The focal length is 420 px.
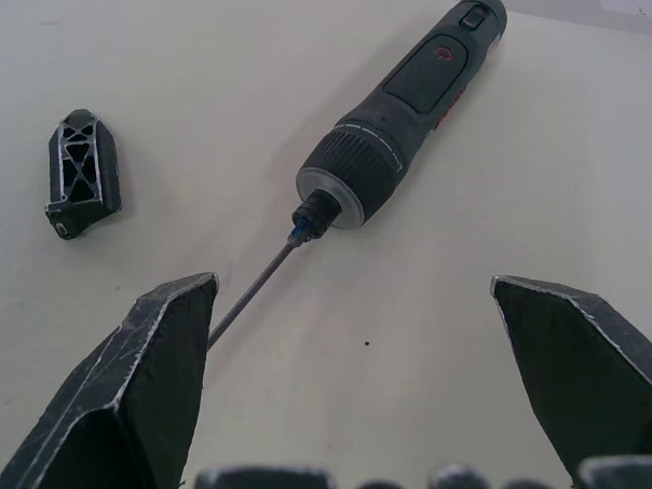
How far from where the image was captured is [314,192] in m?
0.174

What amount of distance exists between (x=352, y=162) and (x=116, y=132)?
11.7 centimetres

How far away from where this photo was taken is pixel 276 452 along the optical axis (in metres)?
0.136

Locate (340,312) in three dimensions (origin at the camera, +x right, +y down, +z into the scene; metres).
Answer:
(0.006, 0.026, 0.163)

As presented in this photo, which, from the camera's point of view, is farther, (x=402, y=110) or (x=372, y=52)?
(x=372, y=52)

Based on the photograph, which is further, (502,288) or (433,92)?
(433,92)

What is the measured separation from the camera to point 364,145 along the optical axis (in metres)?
0.171

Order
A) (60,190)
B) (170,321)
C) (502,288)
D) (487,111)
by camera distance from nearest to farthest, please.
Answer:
(170,321) → (502,288) → (60,190) → (487,111)

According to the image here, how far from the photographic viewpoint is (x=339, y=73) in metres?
0.234

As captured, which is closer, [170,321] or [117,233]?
[170,321]

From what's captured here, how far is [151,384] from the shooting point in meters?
0.065

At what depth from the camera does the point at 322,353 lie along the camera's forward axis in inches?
6.07

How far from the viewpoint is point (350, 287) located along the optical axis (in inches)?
6.63

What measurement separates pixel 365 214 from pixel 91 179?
0.116 meters

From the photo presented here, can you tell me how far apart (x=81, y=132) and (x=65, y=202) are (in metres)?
0.037

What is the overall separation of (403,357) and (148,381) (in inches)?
4.13

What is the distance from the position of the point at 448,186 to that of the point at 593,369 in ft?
0.453

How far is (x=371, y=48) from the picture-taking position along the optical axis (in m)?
0.246

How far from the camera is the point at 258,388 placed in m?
0.147

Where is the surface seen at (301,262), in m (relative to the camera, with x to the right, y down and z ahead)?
(-0.010, 0.007, 0.173)

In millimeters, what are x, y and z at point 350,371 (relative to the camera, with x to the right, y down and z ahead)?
(9, 45, 151)

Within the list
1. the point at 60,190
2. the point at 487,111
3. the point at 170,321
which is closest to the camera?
the point at 170,321
